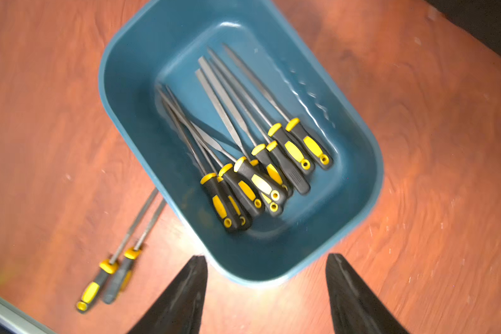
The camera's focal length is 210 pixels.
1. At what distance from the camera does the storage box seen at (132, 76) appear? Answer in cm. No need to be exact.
22 centimeters
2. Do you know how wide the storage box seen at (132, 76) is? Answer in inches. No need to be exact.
7 inches
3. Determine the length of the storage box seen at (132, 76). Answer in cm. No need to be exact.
25 centimeters
